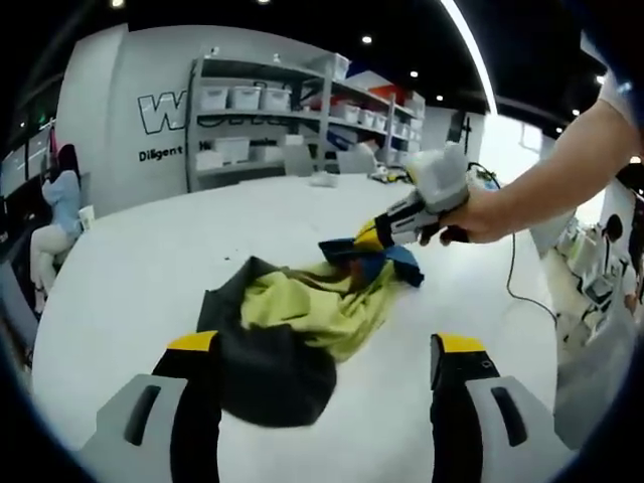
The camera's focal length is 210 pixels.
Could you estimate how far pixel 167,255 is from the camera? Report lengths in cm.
34.9 centimetres
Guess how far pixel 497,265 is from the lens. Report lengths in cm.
42.1 centimetres
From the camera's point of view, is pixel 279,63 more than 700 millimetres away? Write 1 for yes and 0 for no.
1
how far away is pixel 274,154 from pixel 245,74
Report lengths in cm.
111.9 centimetres
